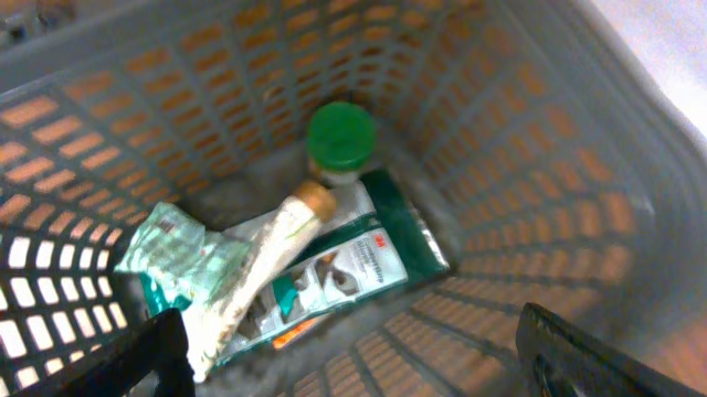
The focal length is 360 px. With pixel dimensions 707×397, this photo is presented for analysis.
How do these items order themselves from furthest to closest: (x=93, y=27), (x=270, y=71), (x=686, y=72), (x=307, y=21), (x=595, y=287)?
(x=686, y=72), (x=270, y=71), (x=307, y=21), (x=595, y=287), (x=93, y=27)

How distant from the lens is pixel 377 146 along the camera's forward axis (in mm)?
447

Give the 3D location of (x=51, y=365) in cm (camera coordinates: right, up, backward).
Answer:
(-22.5, -12.3, -26.3)

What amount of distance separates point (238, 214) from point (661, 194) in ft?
1.23

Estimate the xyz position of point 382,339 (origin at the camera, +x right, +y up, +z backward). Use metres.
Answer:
(0.028, -0.137, -0.351)

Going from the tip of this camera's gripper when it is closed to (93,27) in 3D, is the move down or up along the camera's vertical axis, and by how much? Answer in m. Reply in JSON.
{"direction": "up", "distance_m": 0.125}

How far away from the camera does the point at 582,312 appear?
215mm

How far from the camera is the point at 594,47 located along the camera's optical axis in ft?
0.65

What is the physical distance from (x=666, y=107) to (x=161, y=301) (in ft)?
1.42

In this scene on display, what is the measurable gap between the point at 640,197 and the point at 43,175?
396 mm

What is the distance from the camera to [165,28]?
0.21 metres

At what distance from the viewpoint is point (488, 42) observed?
0.848 ft

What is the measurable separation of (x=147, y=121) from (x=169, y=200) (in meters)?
0.14

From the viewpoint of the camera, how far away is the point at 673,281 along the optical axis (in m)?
0.19

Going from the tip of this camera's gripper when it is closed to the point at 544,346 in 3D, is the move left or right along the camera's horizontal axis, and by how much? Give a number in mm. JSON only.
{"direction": "right", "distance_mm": 45}

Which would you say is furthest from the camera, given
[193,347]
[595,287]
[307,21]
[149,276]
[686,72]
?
[686,72]

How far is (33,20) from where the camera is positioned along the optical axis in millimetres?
181

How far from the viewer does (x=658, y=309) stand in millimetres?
183

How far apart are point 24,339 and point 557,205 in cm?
40.2

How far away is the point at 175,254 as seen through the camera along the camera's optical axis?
1.178ft

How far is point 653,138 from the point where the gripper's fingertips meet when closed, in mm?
198

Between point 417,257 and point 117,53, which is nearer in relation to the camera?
point 117,53

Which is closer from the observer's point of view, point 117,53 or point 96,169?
point 117,53

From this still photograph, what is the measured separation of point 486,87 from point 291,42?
158 mm

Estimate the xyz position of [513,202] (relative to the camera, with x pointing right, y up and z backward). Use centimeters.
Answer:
(14.1, -0.3, -31.9)

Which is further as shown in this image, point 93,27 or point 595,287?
point 595,287

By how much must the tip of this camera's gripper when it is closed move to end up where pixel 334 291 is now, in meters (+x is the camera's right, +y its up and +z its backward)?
(-0.020, -0.062, -0.274)
